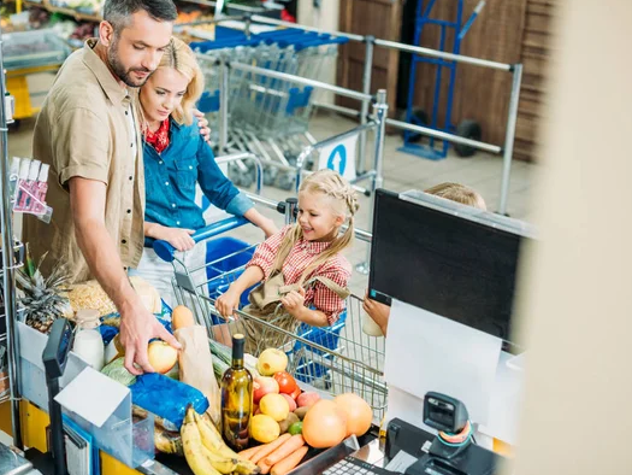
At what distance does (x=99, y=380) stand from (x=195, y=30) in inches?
278

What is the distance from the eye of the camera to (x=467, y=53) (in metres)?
8.57

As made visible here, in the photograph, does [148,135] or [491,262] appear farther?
[148,135]

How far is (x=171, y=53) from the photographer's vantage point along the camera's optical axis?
3120 mm

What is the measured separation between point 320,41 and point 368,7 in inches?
79.0

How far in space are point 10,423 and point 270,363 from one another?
82cm

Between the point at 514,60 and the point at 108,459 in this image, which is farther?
the point at 514,60

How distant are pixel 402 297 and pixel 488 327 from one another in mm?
220

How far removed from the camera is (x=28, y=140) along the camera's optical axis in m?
8.48

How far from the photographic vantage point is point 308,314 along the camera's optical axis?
2.94 metres

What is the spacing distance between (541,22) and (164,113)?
5.57 metres

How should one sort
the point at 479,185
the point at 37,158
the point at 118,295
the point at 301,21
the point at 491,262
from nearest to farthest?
the point at 491,262, the point at 118,295, the point at 37,158, the point at 479,185, the point at 301,21

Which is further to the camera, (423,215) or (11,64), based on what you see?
(11,64)

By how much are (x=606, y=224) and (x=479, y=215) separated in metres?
1.25

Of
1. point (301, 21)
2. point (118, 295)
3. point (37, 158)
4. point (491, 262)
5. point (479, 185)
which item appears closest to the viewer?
point (491, 262)

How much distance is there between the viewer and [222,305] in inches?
110

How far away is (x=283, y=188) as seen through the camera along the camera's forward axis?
7.38 meters

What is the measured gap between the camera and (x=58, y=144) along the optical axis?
2.65 metres

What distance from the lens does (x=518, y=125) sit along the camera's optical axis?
8.43 metres

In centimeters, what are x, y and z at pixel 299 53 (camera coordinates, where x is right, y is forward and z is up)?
(-14, 751, 157)

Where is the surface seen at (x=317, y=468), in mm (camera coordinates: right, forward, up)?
(3, 2024, -531)

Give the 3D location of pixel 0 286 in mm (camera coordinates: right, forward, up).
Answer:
(-837, 2322, -129)

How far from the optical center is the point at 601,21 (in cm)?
55
